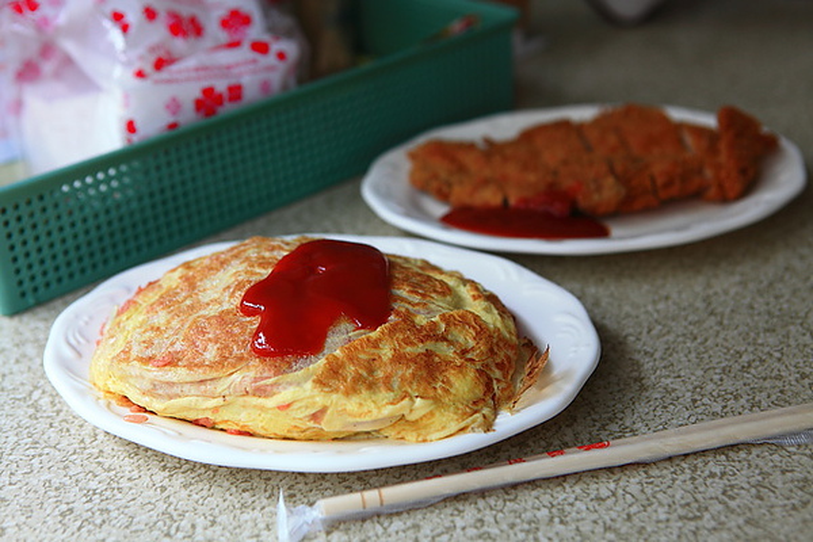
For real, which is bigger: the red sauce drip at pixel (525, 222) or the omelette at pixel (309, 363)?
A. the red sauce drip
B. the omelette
B
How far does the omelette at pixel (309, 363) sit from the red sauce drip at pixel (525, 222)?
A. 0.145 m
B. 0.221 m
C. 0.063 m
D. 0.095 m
B
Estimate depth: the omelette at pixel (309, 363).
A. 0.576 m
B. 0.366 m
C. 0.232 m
A
